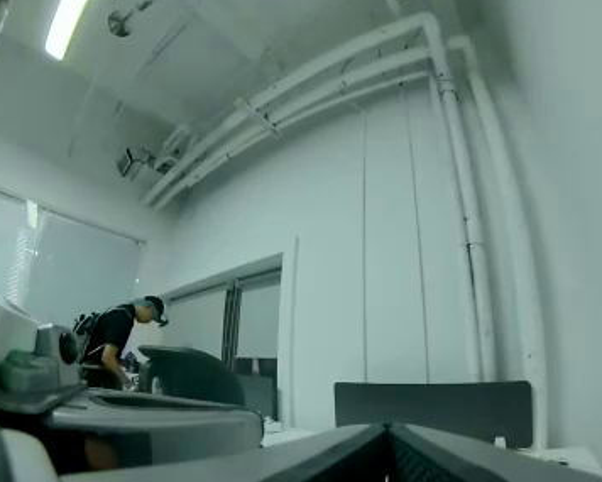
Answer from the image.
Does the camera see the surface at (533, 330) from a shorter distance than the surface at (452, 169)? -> Yes.
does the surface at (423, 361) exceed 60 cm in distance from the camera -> Yes.
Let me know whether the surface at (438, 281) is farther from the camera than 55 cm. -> Yes.
